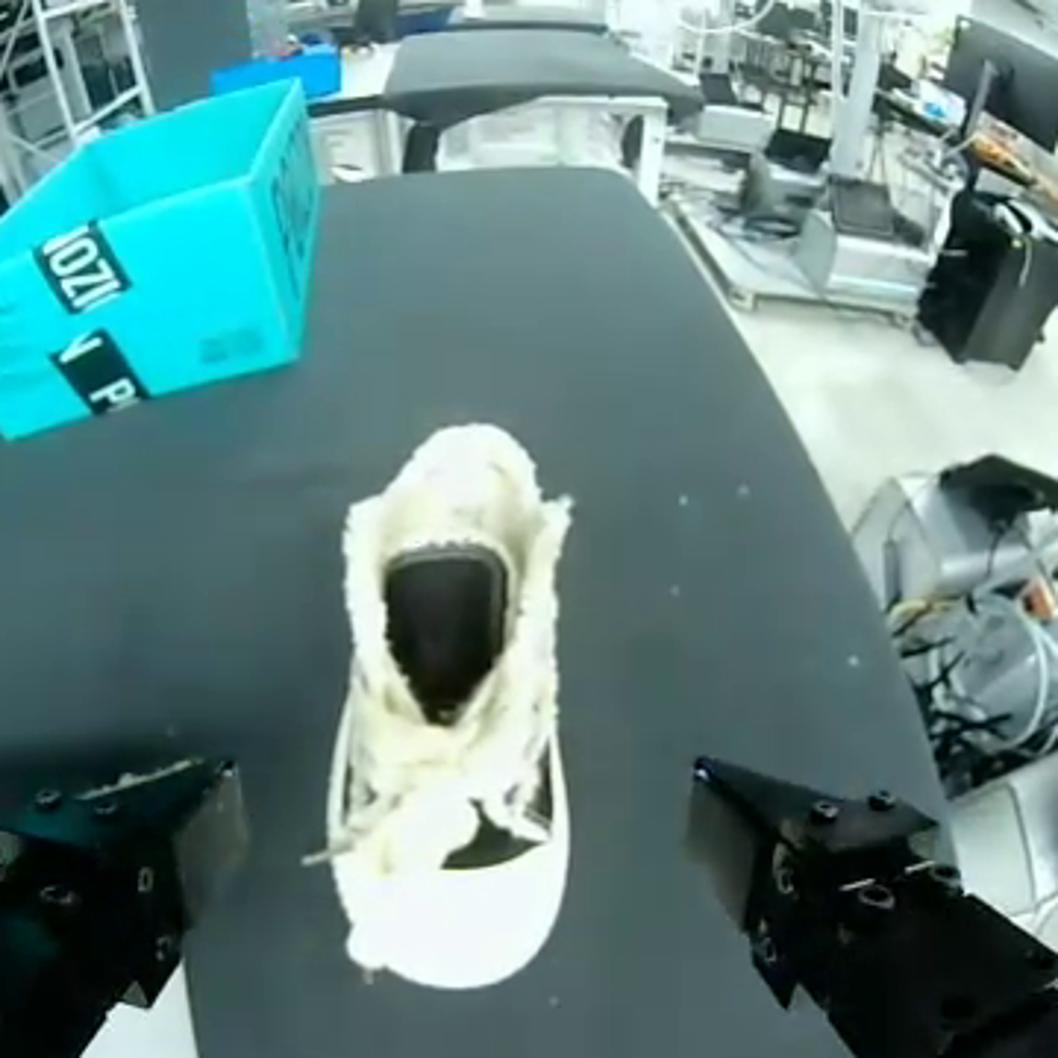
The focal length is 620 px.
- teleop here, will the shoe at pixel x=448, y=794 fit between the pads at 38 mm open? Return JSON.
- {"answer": false}
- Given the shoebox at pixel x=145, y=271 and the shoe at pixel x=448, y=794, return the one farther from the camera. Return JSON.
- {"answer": "shoebox"}
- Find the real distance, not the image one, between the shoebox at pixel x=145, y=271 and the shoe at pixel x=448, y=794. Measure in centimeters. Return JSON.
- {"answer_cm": 37.6}
